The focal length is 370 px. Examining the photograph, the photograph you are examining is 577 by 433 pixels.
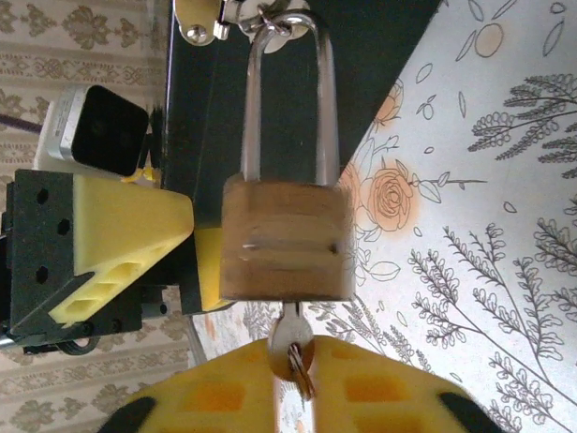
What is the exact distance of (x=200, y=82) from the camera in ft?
0.382

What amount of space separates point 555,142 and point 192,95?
0.344ft

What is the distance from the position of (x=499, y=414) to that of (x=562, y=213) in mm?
63

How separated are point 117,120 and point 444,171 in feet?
0.567

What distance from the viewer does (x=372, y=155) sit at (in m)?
0.158

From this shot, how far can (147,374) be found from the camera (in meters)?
0.765

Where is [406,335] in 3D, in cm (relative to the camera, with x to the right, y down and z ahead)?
(4.7, 4.7, 14.4)

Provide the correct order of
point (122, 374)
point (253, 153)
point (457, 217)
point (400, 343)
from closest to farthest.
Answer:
1. point (253, 153)
2. point (457, 217)
3. point (400, 343)
4. point (122, 374)

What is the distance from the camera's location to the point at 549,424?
0.095 metres

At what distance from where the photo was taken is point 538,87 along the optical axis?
9.3cm

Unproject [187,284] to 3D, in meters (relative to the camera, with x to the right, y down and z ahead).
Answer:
(-0.057, 0.038, 0.206)

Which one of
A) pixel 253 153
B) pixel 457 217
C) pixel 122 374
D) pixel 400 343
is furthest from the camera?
pixel 122 374

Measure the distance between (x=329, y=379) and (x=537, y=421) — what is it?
7.1 cm

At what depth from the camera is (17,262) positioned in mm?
126

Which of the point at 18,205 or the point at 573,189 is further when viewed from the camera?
the point at 18,205

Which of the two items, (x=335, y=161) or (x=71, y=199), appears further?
(x=71, y=199)

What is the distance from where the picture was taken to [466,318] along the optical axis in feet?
0.385

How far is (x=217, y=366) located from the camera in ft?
0.243

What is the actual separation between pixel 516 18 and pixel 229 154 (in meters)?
0.102

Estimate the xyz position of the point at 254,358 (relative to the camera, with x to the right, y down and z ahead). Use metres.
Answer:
(-0.007, 0.030, 0.077)

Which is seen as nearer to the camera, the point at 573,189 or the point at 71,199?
the point at 573,189

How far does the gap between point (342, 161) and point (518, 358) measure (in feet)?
0.347

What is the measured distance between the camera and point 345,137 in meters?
0.161
